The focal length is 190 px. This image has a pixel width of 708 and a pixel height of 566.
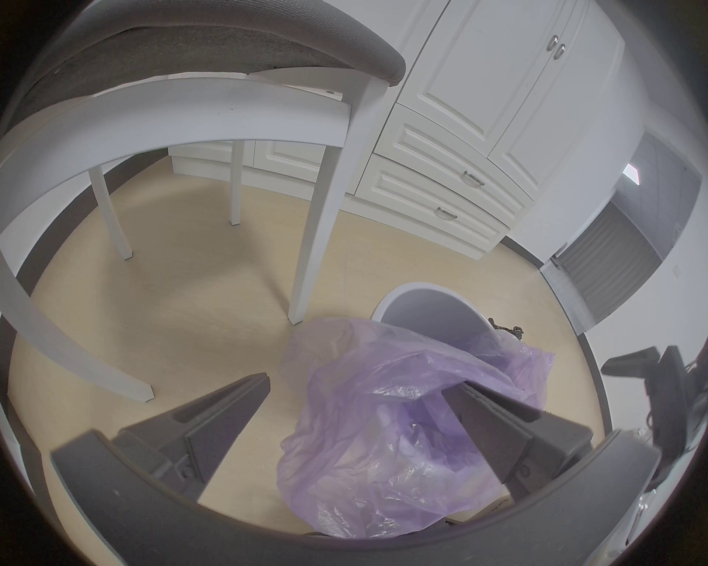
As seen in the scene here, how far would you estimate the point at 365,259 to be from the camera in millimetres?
624

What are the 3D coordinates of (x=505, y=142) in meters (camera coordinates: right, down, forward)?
(0.570, -0.532, 0.487)

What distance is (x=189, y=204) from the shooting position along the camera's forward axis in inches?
19.38

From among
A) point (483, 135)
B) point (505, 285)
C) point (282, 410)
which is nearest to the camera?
point (282, 410)

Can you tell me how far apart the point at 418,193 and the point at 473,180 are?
0.767 feet

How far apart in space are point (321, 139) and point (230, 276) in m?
0.399

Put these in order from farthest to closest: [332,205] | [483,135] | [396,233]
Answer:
[396,233] > [483,135] > [332,205]

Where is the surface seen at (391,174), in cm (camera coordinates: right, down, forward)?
(13.7, -40.3, 63.6)

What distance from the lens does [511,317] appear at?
2.522ft

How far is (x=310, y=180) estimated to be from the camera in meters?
0.654

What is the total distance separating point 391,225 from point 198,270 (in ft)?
2.426

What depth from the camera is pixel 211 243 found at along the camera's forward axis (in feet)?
1.448

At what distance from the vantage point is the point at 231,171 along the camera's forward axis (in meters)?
0.386

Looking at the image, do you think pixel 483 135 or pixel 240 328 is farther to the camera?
pixel 483 135

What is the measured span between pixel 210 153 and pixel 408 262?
86.7 centimetres

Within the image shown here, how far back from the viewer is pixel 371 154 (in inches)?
22.85

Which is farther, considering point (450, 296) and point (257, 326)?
point (257, 326)

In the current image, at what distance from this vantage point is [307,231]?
237mm

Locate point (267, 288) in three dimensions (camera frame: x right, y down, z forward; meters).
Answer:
(-0.203, 0.010, 0.427)

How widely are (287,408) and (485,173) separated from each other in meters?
0.963

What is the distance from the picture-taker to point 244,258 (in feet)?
1.489

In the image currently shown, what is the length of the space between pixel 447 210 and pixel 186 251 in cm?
93.7

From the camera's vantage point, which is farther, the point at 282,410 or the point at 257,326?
the point at 257,326
